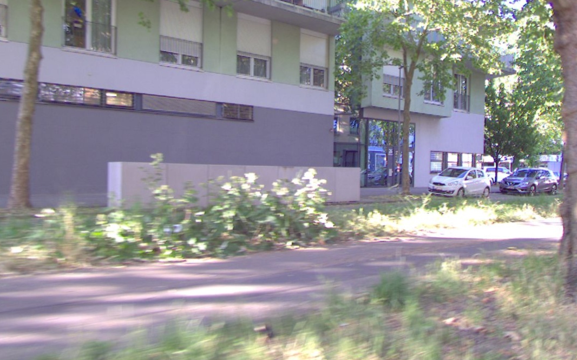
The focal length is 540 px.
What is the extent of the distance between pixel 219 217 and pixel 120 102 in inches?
625

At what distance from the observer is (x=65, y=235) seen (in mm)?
6436

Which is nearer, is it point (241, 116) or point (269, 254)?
point (269, 254)

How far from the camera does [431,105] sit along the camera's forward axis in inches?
1254

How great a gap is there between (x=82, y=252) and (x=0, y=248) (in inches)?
35.2

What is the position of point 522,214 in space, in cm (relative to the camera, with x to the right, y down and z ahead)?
(592, 85, 1362)

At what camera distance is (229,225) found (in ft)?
25.9

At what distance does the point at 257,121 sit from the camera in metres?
24.7

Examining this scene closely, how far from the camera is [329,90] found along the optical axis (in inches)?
1093

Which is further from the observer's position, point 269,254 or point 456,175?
point 456,175

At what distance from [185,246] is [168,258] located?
0.53 metres

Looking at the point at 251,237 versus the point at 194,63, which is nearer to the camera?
the point at 251,237

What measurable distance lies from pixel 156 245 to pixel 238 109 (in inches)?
679

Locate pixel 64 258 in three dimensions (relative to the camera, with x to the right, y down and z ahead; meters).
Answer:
(-2.62, 0.89, 6.27)

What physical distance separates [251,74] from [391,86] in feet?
29.3

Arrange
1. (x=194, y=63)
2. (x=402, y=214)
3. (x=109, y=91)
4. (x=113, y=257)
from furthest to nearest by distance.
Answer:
(x=194, y=63)
(x=109, y=91)
(x=402, y=214)
(x=113, y=257)

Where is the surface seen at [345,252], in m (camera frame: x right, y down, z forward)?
(0.81, 0.99, 7.69)

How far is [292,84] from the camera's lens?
26.1 metres

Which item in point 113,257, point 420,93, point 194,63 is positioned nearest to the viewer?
point 113,257

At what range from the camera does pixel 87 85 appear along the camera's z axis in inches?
773

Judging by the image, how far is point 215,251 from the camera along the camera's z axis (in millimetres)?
7243

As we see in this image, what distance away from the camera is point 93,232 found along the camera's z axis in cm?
665

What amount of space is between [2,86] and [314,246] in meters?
16.7
